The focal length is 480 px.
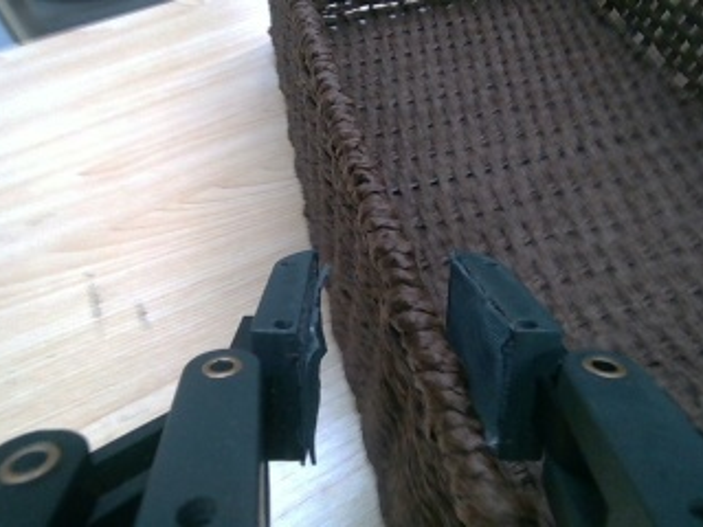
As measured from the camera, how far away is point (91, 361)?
0.722 ft

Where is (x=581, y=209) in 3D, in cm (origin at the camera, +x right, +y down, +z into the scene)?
(11.8, -2.8, 24.8)

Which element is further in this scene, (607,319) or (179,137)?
(179,137)

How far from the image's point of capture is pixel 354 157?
0.14 meters

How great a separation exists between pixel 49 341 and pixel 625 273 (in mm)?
278

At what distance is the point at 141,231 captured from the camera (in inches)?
10.41

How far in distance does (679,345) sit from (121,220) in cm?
28.6

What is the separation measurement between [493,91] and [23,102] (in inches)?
12.97

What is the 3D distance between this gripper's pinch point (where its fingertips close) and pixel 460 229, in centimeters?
13.8

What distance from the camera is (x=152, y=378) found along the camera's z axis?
0.705 ft

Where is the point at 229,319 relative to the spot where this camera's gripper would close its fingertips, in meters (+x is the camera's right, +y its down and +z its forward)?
(-0.066, 0.020, 0.117)

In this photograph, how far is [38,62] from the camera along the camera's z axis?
0.36 meters

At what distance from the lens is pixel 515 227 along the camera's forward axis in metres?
0.24

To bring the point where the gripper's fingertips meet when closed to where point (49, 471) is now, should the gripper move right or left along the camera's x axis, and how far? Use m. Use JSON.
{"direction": "left", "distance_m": 0.041}

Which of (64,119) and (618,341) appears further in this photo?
(64,119)

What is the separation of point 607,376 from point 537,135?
243mm

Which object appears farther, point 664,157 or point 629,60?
point 629,60

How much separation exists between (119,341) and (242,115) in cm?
17.2

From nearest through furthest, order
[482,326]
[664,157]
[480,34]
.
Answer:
[482,326]
[664,157]
[480,34]

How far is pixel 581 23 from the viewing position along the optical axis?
35.4 centimetres

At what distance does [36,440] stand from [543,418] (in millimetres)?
73

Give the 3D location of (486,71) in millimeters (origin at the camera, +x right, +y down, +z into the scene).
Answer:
(89, -127, 316)

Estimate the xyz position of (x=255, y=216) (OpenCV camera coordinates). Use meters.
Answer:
(-0.054, -0.027, 0.269)

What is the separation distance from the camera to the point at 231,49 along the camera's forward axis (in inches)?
14.49

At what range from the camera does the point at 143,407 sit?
0.678ft

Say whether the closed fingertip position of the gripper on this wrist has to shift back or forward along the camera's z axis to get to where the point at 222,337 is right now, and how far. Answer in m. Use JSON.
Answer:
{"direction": "forward", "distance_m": 0.112}

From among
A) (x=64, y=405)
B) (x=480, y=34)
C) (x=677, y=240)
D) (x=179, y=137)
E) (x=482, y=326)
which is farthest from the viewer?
(x=480, y=34)
